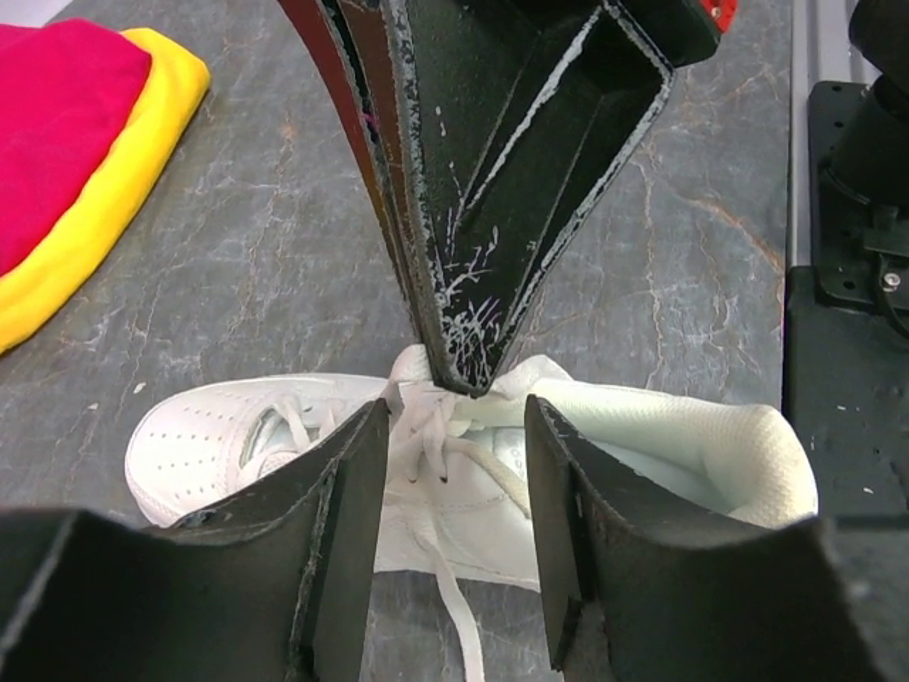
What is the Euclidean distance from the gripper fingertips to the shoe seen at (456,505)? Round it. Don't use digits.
Four centimetres.
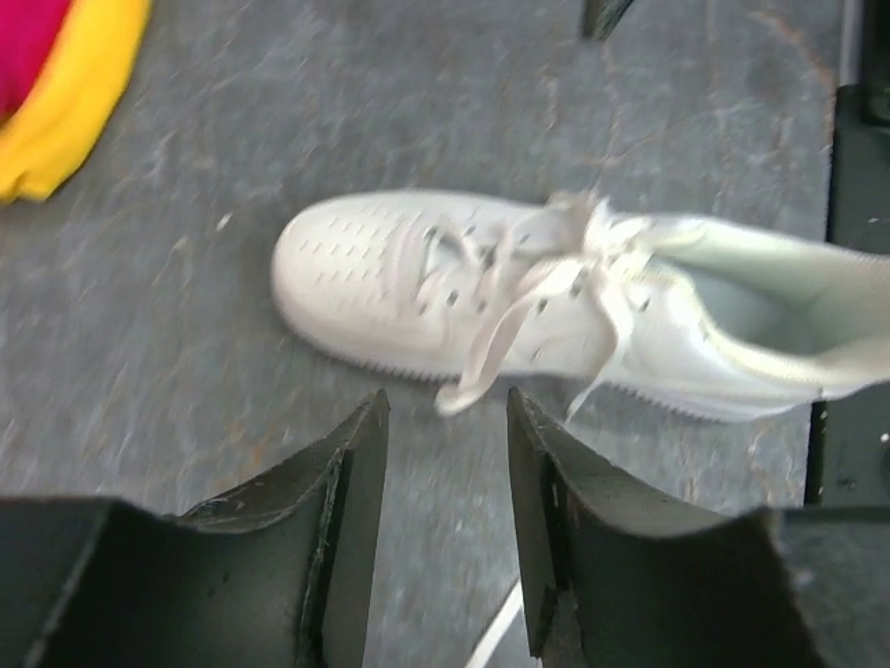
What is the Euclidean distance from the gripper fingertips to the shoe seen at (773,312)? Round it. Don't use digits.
Twenty centimetres.
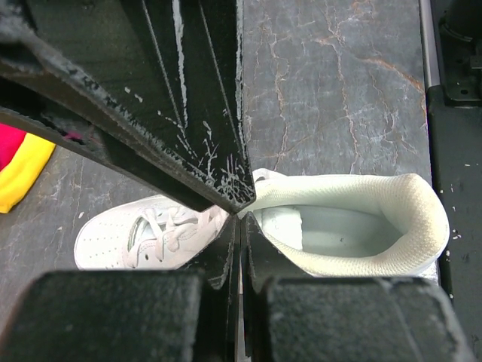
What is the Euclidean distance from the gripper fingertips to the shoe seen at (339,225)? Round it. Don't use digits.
Eleven centimetres.
